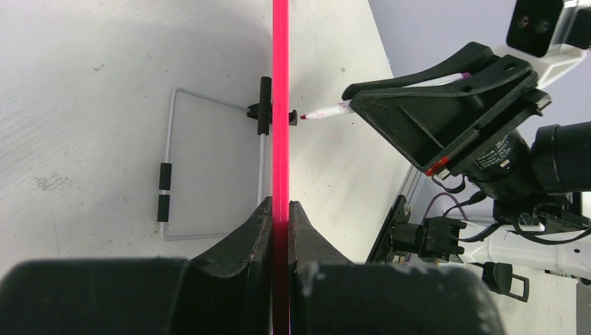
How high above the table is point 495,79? 26.0 cm
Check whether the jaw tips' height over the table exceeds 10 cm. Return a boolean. true
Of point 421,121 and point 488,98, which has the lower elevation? point 421,121
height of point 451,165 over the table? 22.8 cm
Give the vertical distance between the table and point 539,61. 28.2 cm
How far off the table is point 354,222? 0.0 cm
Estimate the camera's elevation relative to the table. 29.4 cm
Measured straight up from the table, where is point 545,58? 28.6 cm
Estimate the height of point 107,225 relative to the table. 0.0 cm
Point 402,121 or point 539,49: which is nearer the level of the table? point 402,121
